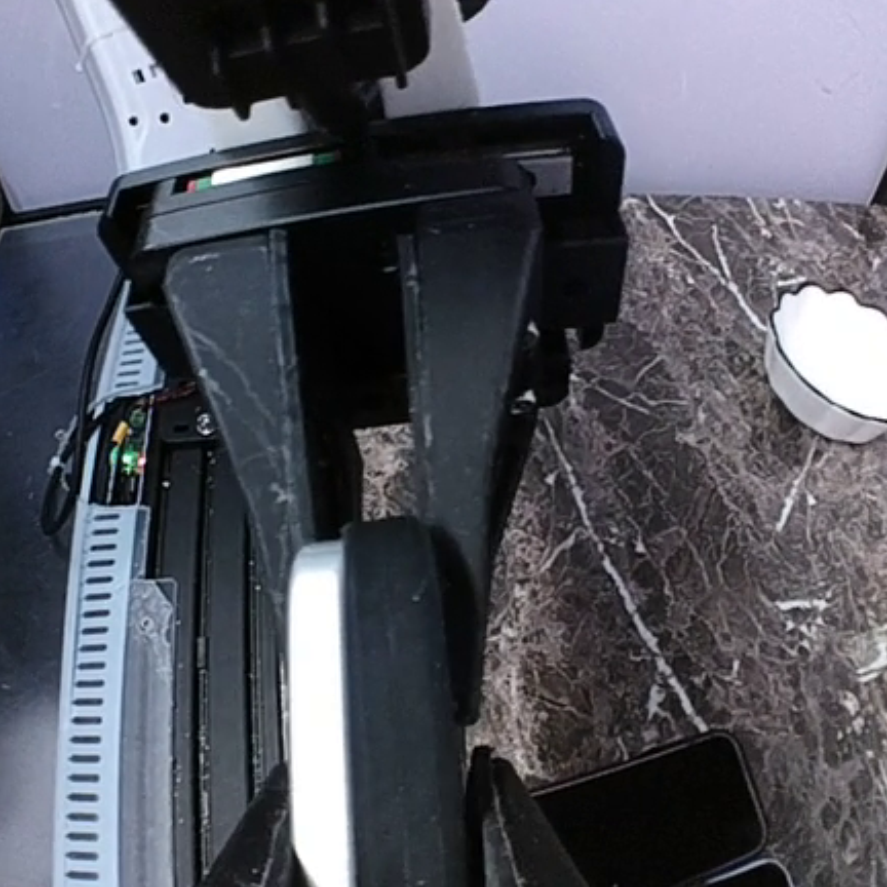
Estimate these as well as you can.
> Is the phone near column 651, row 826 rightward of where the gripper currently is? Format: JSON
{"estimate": true}
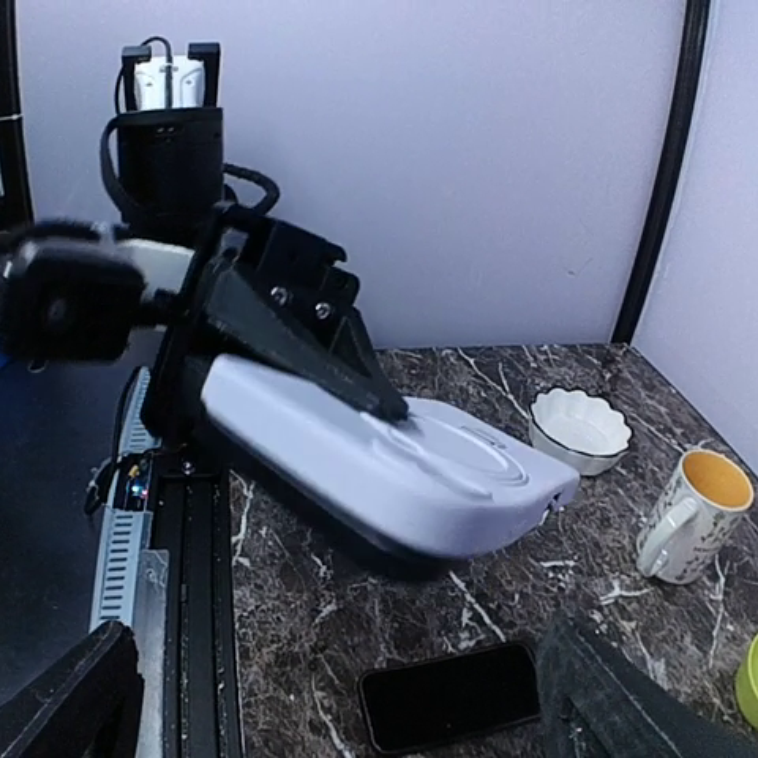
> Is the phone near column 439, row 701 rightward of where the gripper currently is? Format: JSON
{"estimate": true}
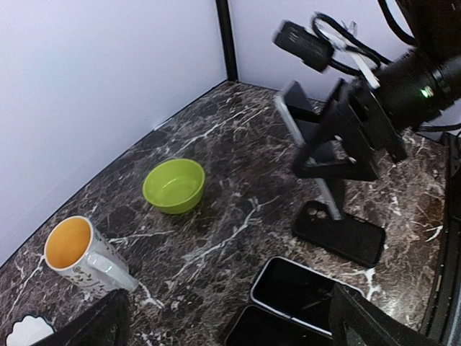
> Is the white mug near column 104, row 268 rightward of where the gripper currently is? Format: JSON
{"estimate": false}
